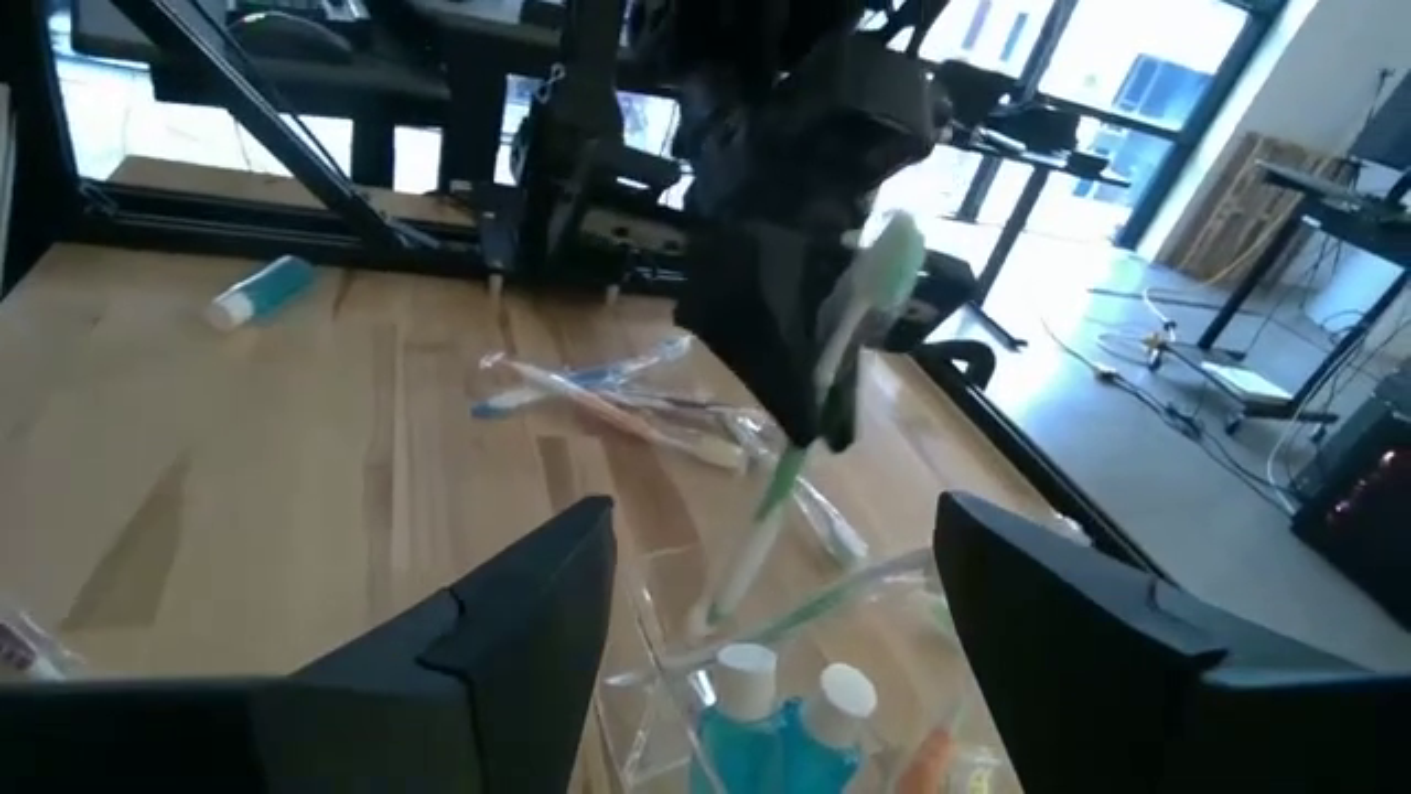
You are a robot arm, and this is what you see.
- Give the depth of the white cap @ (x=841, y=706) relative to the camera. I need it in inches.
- The depth is 9.7 in.
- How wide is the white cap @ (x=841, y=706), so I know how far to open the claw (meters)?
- That'd be about 0.018 m.
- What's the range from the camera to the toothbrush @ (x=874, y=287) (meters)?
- I'd say 0.260 m.
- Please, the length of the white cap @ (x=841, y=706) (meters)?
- Roughly 0.027 m.
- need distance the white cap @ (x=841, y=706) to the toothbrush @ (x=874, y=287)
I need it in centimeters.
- My estimate is 14.8 cm.
